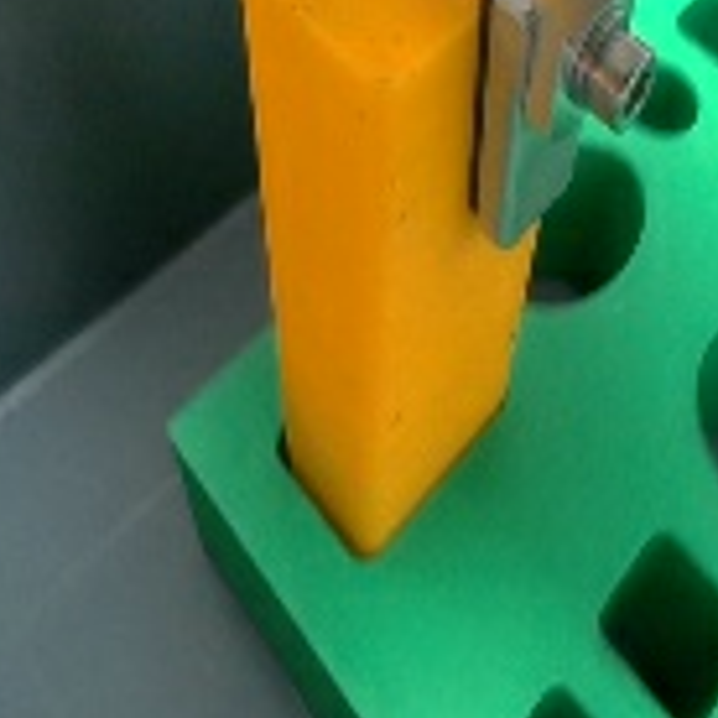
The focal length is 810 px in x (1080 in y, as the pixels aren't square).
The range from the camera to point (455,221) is 14.1 cm.
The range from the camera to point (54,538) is 24.7 cm.
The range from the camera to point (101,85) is 24.9 cm.
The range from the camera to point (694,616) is 19.9 cm.
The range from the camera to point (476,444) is 20.3 cm.
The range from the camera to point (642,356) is 21.3 cm.
